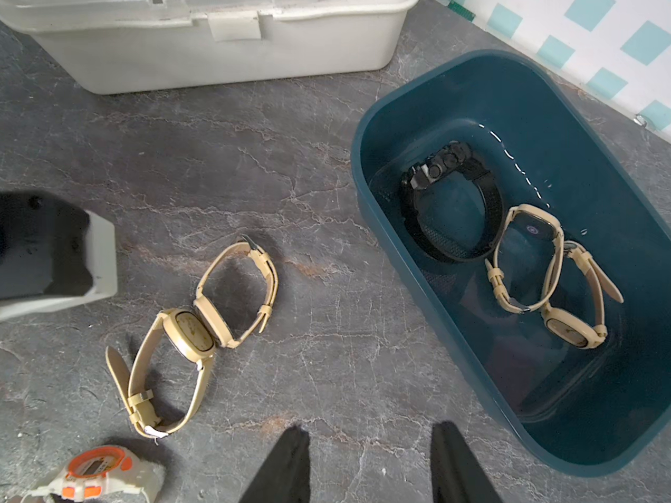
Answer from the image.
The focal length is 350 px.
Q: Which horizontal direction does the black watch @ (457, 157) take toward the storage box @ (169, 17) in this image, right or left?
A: left
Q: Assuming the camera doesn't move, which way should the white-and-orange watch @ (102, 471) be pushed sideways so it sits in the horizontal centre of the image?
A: right
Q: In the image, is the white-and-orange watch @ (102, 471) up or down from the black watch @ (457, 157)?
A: down
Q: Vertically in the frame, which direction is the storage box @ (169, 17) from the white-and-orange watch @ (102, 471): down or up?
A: up
